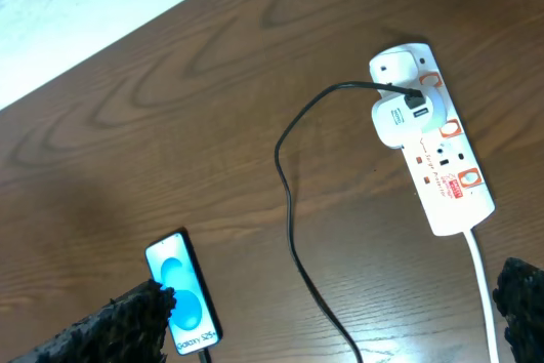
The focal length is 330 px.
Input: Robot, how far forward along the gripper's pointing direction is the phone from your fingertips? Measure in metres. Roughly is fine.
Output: 0.30 m along the approach axis.
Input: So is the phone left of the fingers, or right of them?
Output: The answer is left.
